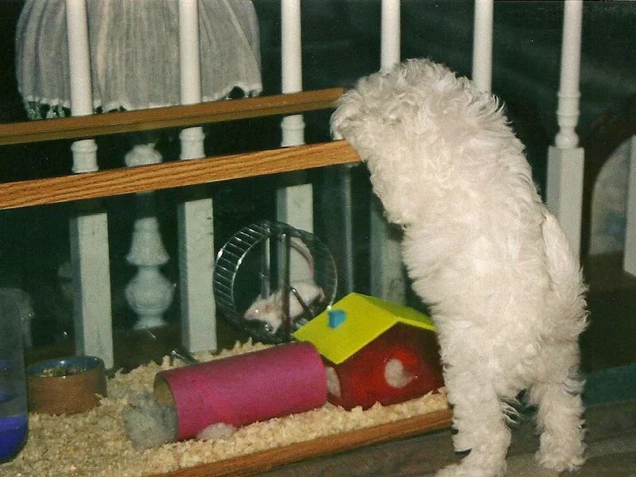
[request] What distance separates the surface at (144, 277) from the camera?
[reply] 47.0 inches.
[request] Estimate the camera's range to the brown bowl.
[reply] 43.3 inches.
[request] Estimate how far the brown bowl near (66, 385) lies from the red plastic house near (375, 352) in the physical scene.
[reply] 10.5 inches.
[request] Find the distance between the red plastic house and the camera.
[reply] 43.3 inches.
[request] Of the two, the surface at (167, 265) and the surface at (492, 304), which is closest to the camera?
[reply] The surface at (492, 304).
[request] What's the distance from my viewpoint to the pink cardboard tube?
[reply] 42.0 inches.
